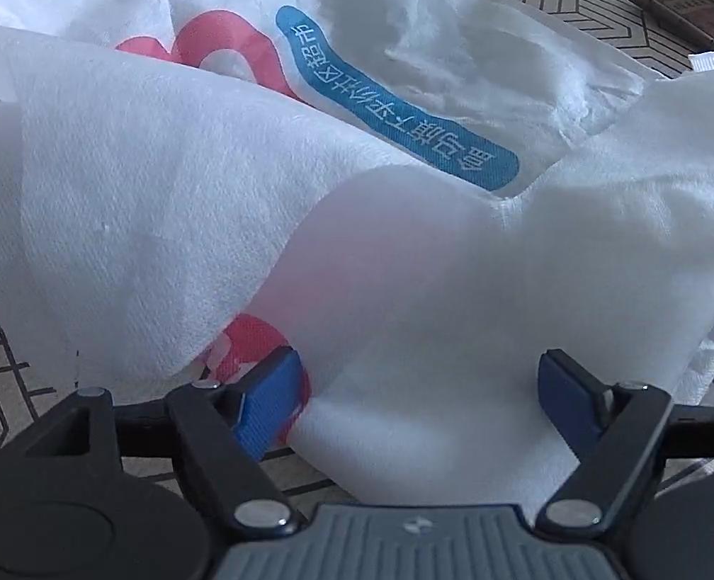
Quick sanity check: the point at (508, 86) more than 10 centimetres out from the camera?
Yes
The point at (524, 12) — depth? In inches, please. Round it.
12 inches
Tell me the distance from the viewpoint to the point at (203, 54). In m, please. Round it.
0.23 metres
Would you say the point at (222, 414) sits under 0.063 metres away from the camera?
No
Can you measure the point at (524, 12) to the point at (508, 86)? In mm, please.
93 millimetres
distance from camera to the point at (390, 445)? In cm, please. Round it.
15 centimetres
